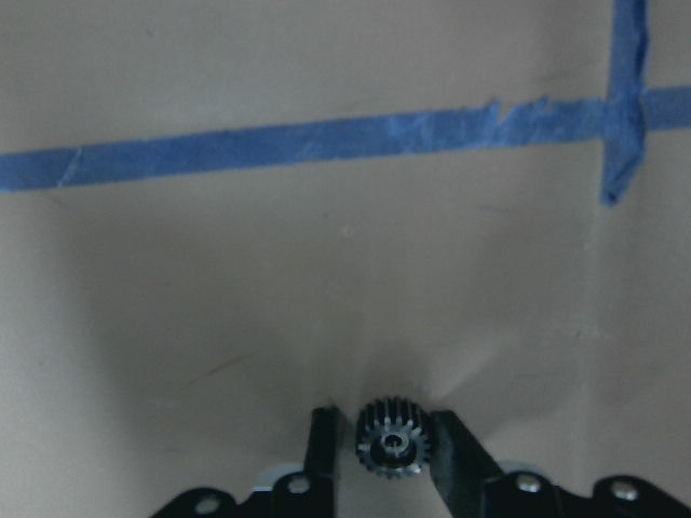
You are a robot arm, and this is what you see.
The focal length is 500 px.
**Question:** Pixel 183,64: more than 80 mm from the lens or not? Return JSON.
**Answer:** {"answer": true}

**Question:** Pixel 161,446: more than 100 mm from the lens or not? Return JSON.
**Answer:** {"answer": true}

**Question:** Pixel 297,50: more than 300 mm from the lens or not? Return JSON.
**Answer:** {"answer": false}

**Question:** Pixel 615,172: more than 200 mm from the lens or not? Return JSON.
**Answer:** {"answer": false}

